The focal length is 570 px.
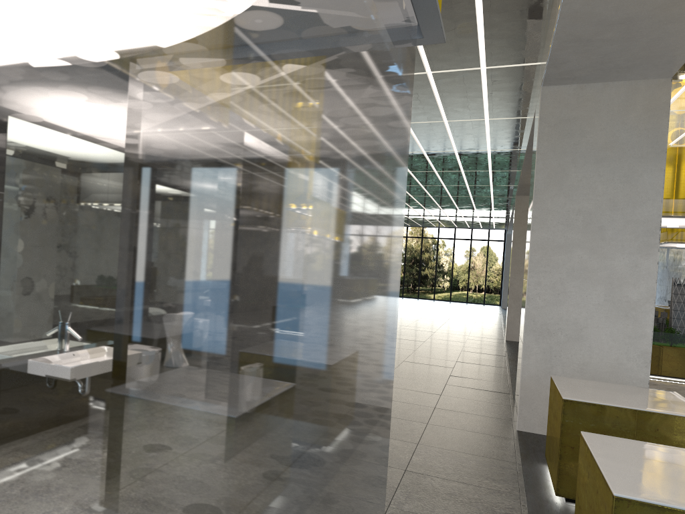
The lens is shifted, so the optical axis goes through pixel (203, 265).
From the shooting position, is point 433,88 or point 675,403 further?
point 433,88

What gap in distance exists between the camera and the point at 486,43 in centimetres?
865

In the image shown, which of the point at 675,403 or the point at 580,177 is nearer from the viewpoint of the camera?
the point at 675,403

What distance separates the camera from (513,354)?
57.5 ft

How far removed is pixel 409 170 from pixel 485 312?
19866mm

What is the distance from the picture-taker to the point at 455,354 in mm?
16710

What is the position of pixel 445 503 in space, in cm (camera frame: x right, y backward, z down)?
(250, -593, 247)

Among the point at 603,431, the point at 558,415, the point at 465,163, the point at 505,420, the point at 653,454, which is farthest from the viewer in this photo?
the point at 465,163

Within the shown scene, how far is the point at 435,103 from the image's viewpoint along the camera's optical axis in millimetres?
11941

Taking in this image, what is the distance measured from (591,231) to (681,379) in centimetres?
967

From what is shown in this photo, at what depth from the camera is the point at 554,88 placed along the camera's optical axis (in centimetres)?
877

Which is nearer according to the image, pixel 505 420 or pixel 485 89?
pixel 505 420

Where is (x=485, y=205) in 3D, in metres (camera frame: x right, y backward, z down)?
(14.37, -29.05, -3.08)

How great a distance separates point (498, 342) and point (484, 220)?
1973cm

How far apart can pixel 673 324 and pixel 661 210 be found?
11.1 m

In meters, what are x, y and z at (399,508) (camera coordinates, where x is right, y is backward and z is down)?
(1.96, -5.75, 2.44)

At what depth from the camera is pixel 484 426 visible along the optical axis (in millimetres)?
9022

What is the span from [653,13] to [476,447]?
5647mm

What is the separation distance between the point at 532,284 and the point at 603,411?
11.0 ft

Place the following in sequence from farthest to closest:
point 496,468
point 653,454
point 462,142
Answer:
point 462,142, point 496,468, point 653,454

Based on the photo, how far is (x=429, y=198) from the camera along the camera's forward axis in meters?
27.8

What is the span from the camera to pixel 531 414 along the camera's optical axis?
885 cm

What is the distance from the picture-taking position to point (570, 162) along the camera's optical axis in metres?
8.66
